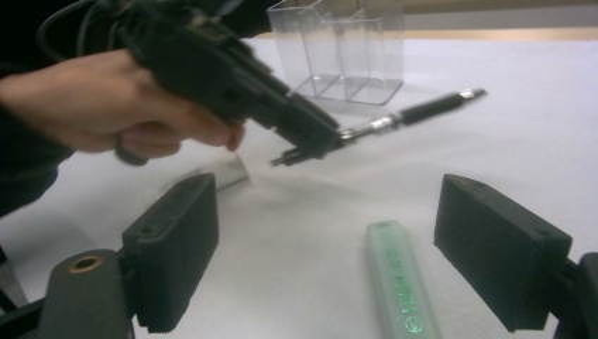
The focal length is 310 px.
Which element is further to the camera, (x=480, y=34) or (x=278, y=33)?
(x=480, y=34)

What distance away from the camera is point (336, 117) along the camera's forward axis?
0.322 m

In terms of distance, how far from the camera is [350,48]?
0.298 metres

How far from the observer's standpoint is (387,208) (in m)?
0.215

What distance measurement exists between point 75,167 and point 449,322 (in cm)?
41.5

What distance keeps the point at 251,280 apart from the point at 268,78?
0.438 feet

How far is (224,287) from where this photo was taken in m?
0.195

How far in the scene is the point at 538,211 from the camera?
7.35 inches

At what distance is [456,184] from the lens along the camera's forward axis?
0.285ft

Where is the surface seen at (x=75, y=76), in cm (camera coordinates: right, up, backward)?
(-13.1, 5.4, -17.9)

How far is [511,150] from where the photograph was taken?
0.231m

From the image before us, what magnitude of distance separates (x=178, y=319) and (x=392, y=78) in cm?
30.5

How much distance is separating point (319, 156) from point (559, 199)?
15.2 cm

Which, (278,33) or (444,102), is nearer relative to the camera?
(444,102)

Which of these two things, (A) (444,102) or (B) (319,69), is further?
(B) (319,69)

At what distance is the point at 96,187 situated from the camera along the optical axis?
324mm

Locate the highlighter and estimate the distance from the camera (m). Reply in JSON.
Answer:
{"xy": [399, 281], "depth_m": 0.157}

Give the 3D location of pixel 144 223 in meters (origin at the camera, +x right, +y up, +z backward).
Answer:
(-0.035, -0.012, -0.069)
